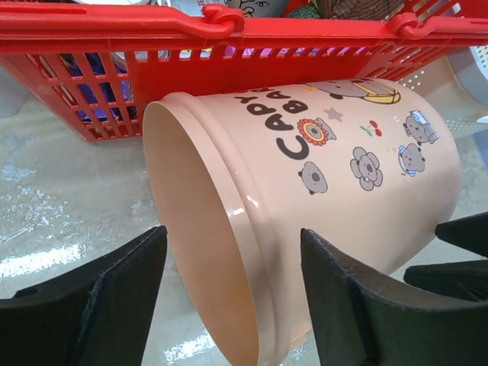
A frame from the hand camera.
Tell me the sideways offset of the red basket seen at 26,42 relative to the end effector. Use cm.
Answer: 10.6 cm to the left
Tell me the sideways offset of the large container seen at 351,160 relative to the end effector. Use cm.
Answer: 7.9 cm to the right
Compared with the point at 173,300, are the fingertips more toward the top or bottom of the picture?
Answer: top
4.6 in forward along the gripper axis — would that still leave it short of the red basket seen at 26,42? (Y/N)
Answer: N
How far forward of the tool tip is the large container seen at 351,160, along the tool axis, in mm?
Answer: approximately 66 mm
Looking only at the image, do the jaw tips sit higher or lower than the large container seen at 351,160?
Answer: lower
